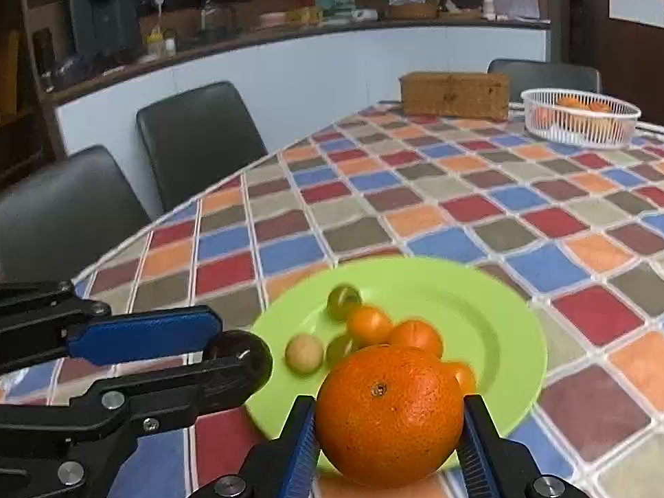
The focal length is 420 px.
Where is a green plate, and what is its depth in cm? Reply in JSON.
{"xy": [486, 325], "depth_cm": 31.5}
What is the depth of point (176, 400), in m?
0.108
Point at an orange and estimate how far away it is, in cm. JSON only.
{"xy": [391, 402], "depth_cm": 9.7}
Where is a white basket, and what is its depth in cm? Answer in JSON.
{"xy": [551, 121], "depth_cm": 74.1}
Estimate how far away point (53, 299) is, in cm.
12.4
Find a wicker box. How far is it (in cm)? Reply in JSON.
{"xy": [478, 95], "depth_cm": 86.4}
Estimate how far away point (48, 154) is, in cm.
81.3
